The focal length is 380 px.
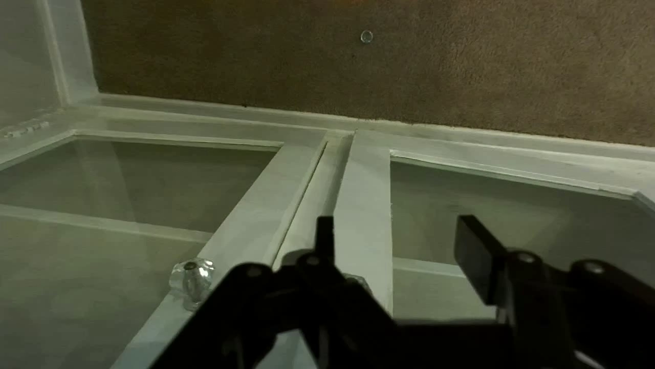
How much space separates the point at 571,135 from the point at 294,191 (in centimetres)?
56.1

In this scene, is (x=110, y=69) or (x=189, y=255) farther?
(x=110, y=69)

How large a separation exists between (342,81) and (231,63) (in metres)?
0.217

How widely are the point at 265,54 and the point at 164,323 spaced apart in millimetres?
574

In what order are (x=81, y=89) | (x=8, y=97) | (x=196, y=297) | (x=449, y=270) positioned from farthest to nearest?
(x=81, y=89), (x=8, y=97), (x=449, y=270), (x=196, y=297)

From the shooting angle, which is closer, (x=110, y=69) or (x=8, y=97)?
(x=8, y=97)

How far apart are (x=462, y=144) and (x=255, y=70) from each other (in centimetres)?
41.3

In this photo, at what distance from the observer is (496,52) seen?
0.654 metres

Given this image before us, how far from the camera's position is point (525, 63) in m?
0.656

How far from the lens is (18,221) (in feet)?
1.446

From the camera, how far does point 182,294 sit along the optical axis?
262 millimetres

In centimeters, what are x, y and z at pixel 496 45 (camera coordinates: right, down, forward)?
(28.7, -24.4, 65.0)

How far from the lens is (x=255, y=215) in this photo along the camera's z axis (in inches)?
15.30

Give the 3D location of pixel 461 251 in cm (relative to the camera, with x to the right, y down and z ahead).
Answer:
(5.7, 2.8, 16.3)

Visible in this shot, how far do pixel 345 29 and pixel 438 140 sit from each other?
260mm

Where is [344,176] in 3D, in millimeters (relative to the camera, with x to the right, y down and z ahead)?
(18, -13, 479)

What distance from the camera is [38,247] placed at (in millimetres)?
446

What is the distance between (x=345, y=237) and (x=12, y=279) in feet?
1.302

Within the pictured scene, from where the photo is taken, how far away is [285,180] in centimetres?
47.1

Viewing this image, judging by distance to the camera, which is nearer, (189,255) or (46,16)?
(189,255)

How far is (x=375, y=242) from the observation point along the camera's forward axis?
355 millimetres

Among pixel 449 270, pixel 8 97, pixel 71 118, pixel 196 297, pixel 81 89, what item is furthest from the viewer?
pixel 81 89

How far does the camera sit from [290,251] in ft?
1.182
